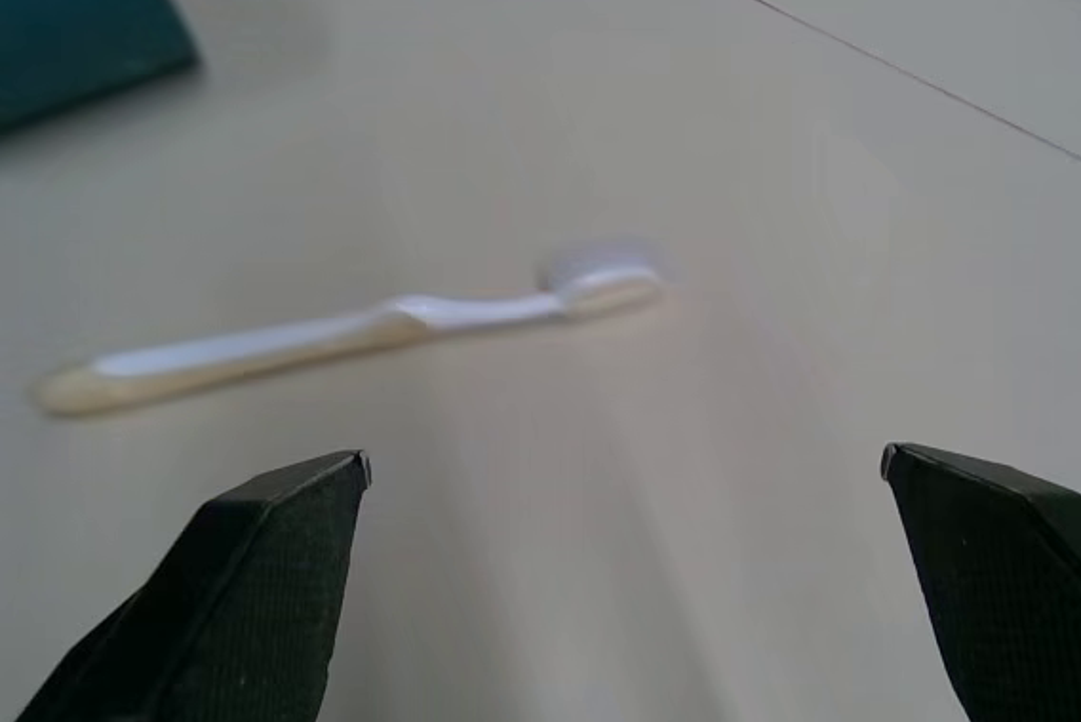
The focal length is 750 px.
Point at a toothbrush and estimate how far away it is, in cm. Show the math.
Location: (362, 340)
Edge pixels: (41, 406), (655, 267)
Size in the image = √((655 - 41)² + (406 - 267)²) = 630 px
Physical size ≈ 16.2 cm
Depth = focal length · physical size / size in the image = 750 · 16.2 / 630 = 19.3 cm
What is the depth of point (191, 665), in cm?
5.8
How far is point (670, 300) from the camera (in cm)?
21.4
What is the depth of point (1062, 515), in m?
0.071
